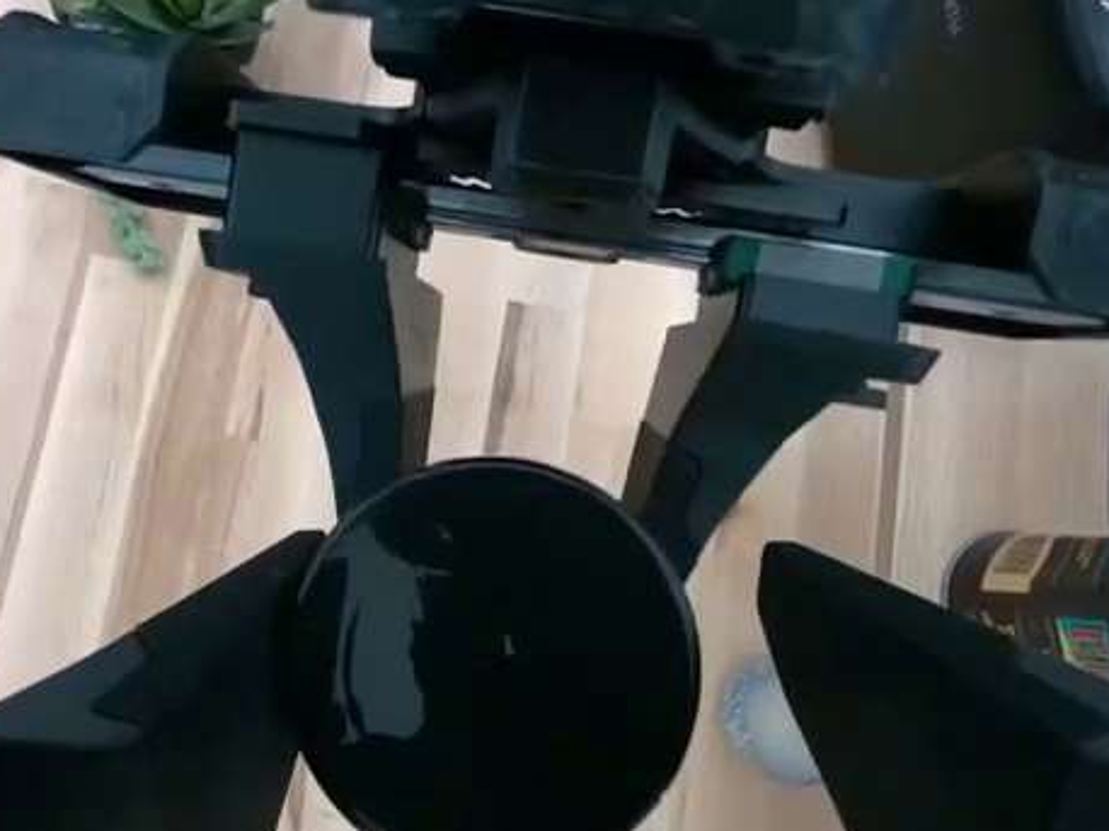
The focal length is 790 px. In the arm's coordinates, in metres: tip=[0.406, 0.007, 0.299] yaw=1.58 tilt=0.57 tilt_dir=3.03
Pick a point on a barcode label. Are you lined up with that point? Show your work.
Barcode label: pixel (1018, 560)
Where the gripper would land: (551, 569)
Gap right in the image ≈ 0.171 m
Gap up in the image ≈ 0.008 m
Image right, in the arm's axes = (cos(yaw), sin(yaw)) = (cos(1.58), sin(1.58)) = (-0.009, 1.000)
Image up, in the arm's axes = (-sin(yaw), cos(yaw)) = (-1.000, -0.009)
Move = gap right * image right + gap up * image up = 0.171 * (-0.009, 1.000) + 0.008 * (-1.000, -0.009) = (-0.010, 0.171) m
Goal = tip + move = (0.406, 0.007) + (-0.010, 0.171) = (0.396, 0.178) m
Length of the move = sqrt((-0.010)^2 + 0.171^2) = 0.171 m
Lined up (within 0.02 m)? 0.171 >= 0.02, so no
